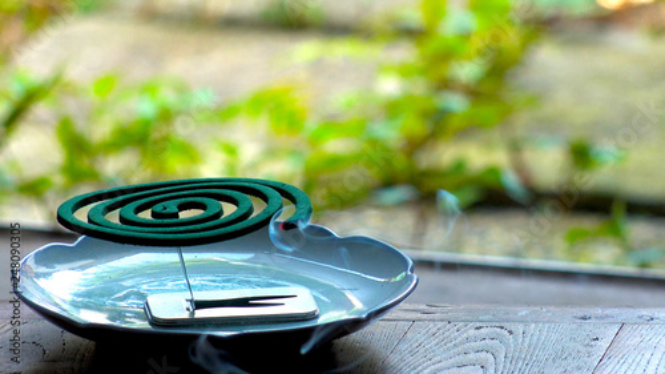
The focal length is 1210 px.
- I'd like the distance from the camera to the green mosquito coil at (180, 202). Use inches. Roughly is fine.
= 22
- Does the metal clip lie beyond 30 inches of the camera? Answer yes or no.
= No
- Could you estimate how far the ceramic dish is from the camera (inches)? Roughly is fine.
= 24
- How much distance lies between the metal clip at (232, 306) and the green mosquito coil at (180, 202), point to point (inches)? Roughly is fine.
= 2
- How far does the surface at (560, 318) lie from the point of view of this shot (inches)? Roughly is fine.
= 23
